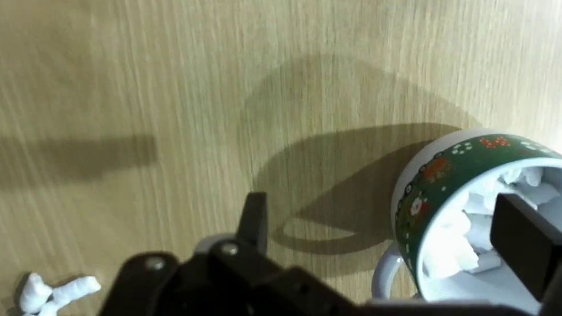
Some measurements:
Report the depth value at the spot at pixel (15, 253). Roughly is fine. Spell it out. three hundred twelve millimetres
How far away does the pale curved handle seen at (381, 273) sit from the point where this was shot? Roughly is fine. Spell it out. two hundred ninety-seven millimetres
How much farther from the viewer is the spot at pixel (48, 295) than the spot at pixel (278, 64)? Roughly is fine. Spell it out. fifty-two millimetres
Judging by depth only, is the spot at pixel (13, 23) nearer to the viewer than the spot at pixel (199, 265)? nope
camera-to-spot at pixel (368, 266) minus camera-to-spot at pixel (509, 295)? Roughly is fine. Spell it out. seventy-one millimetres
